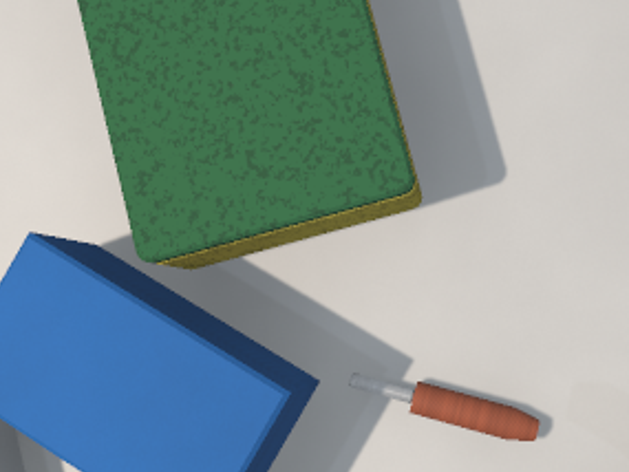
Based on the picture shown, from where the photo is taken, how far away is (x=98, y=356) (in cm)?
24.4

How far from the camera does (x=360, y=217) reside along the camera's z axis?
0.268 metres

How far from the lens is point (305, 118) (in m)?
0.248

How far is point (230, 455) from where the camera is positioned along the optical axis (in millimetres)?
237

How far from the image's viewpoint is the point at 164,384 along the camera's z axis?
24.1cm
